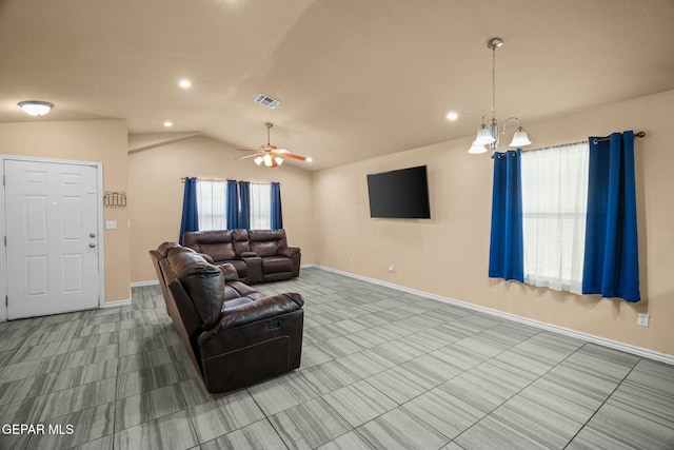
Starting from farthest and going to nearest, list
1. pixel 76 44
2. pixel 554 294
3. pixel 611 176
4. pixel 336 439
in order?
pixel 554 294 → pixel 611 176 → pixel 76 44 → pixel 336 439

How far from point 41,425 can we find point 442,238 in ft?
15.7

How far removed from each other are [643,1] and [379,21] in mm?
1790

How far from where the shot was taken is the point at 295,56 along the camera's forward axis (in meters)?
3.29

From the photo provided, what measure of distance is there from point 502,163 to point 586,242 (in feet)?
4.40

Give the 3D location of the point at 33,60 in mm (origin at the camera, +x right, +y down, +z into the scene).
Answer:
(-2677, -1448, 2705)

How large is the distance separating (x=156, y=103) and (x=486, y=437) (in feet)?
16.9

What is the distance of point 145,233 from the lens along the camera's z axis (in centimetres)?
609

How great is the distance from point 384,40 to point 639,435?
3.51 m

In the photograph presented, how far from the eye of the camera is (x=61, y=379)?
8.49 ft

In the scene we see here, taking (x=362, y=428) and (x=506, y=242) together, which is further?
(x=506, y=242)

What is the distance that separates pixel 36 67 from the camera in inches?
111

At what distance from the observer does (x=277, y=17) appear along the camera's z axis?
2654 mm

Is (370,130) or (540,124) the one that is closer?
(540,124)

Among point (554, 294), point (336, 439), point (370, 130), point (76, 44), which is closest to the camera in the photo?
point (336, 439)

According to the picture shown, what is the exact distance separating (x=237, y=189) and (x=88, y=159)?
2900 millimetres

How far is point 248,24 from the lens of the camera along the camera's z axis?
272cm

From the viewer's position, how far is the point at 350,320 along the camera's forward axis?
406 cm

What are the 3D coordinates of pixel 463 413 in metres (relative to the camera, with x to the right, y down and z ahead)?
(0.90, 1.34, 2.18)

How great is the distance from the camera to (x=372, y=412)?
2.18 meters

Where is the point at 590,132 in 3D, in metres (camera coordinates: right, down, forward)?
(2.76, -1.01, 3.35)

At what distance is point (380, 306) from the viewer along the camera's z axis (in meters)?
4.73

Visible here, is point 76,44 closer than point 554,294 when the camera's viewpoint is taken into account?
Yes
